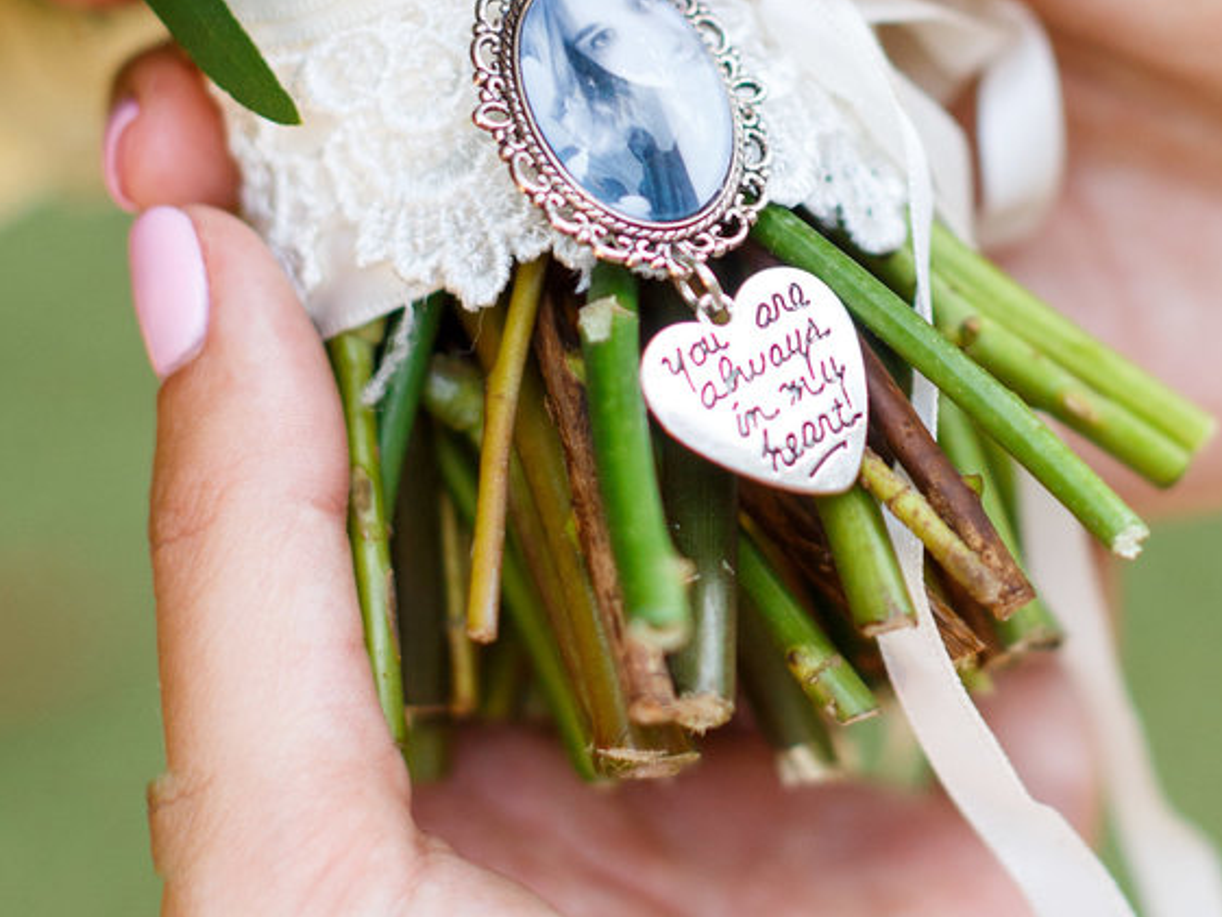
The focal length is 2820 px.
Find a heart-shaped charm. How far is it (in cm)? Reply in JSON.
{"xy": [767, 386], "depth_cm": 22.0}
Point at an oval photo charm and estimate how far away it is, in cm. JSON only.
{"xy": [619, 107], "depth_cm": 22.4}
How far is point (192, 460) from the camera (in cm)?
23.2
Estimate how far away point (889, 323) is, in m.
0.23
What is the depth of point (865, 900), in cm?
28.7
